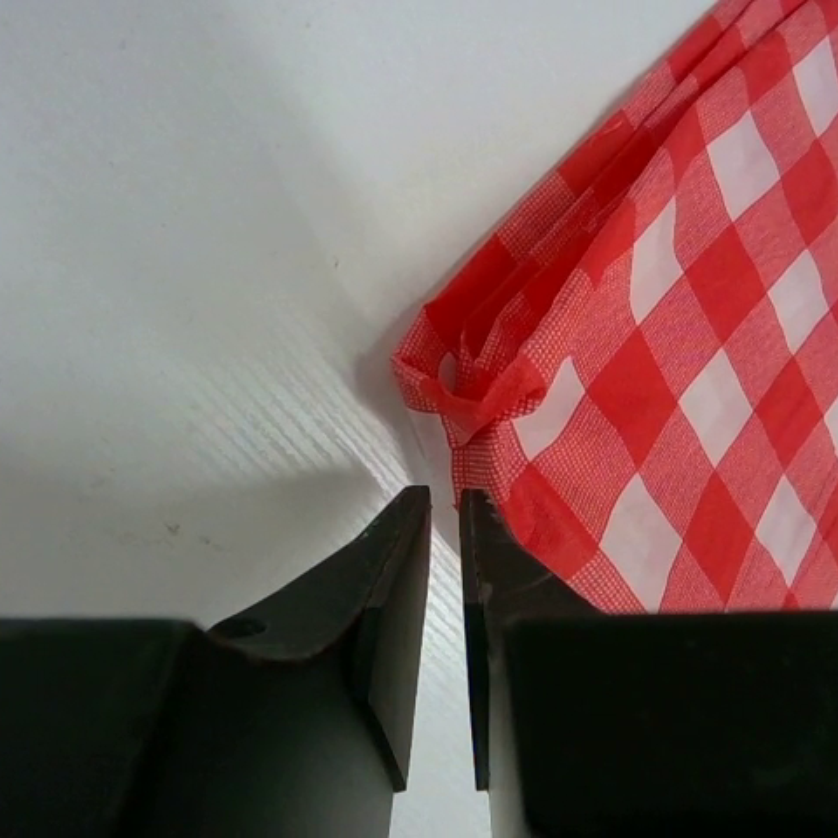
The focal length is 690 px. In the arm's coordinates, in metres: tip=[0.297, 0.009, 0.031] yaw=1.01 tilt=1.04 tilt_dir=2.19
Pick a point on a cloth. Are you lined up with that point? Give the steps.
Cloth: at (730, 367)
Where the gripper would land if lowered vertically: (402, 496)
Offset right in the picture ≈ 0.115 m
Offset up in the picture ≈ 0.038 m
Picture right, in the arm's axes = (cos(yaw), sin(yaw)) = (cos(1.01), sin(1.01)) = (0.532, 0.847)
Picture up, in the arm's axes = (-sin(yaw), cos(yaw)) = (-0.847, 0.532)
Move = offset right × picture right + offset up × picture up = 0.115 × (0.532, 0.847) + 0.038 × (-0.847, 0.532) = (0.029, 0.118) m
New position = tip + move = (0.297, 0.009) + (0.029, 0.118) = (0.326, 0.127) m
Length of the move = √(0.029² + 0.118²) = 0.122 m
Lined up (within 0.02 m)? 0.122 ≥ 0.02, so no
